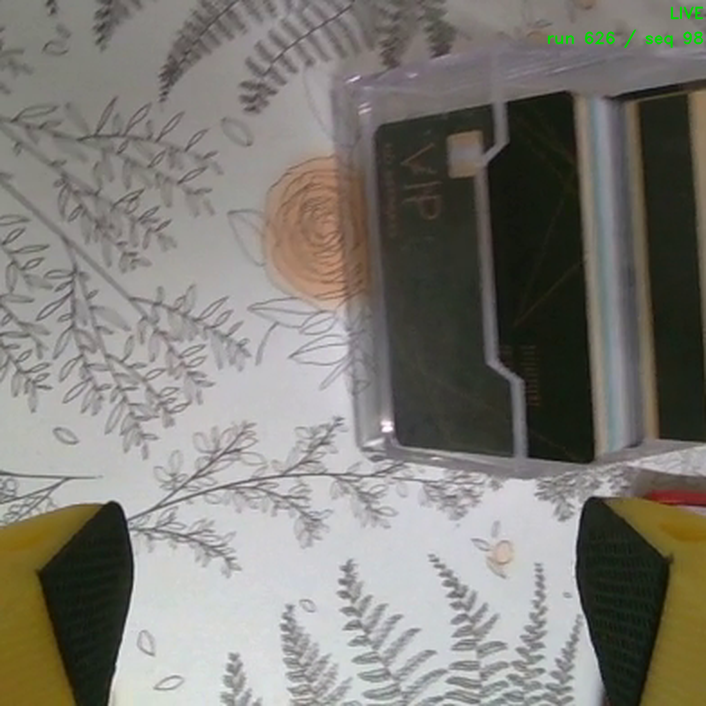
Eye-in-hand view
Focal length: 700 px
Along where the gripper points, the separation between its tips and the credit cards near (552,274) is 3.1 inches.
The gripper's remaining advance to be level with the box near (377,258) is 4.2 inches.
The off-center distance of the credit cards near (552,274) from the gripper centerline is 1.9 inches to the right.
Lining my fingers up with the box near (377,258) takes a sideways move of 0.3 inches to the right.
